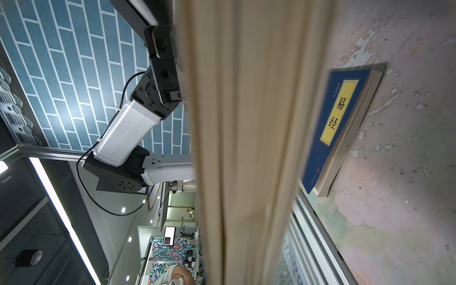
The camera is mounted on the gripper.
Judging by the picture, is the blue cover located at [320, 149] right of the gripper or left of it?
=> right
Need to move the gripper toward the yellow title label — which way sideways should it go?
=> right
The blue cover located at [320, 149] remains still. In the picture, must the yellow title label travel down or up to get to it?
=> down
